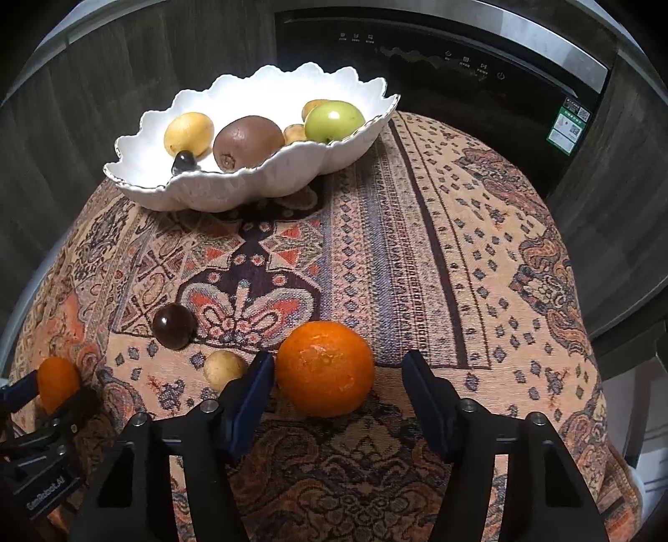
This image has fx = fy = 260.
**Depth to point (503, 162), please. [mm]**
256

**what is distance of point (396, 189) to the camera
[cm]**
20.9

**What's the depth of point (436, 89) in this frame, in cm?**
29.6

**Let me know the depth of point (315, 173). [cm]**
15.8

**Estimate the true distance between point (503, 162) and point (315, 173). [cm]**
26.5

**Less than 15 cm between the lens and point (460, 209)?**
no

